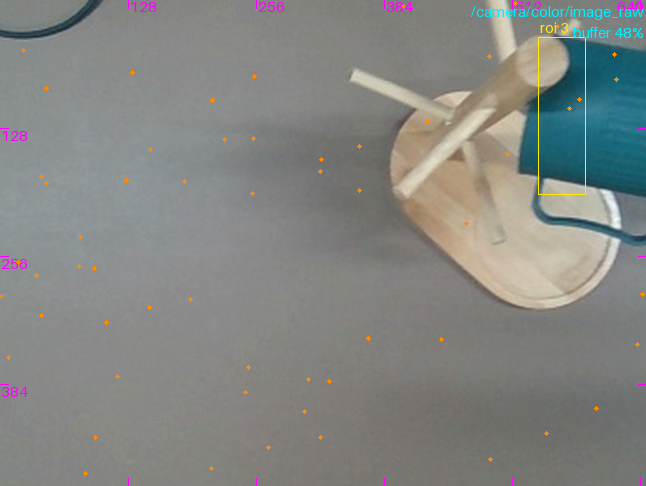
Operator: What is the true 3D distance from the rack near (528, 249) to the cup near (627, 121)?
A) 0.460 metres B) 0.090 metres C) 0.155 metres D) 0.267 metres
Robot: D)
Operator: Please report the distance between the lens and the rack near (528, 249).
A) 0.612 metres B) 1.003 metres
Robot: A)
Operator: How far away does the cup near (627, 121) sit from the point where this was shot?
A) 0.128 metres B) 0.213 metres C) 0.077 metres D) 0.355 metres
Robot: D)
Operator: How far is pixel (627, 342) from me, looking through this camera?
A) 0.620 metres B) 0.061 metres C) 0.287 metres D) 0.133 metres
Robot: A)
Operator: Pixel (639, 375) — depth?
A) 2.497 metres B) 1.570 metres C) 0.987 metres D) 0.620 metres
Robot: D)
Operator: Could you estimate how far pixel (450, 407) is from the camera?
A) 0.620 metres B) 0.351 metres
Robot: A)
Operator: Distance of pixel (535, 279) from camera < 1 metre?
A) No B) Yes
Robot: B)
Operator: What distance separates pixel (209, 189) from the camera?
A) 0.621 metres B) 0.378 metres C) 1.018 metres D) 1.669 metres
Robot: A)
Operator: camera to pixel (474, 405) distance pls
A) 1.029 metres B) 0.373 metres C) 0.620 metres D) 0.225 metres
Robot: C)
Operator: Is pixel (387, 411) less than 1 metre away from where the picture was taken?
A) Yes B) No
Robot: A)
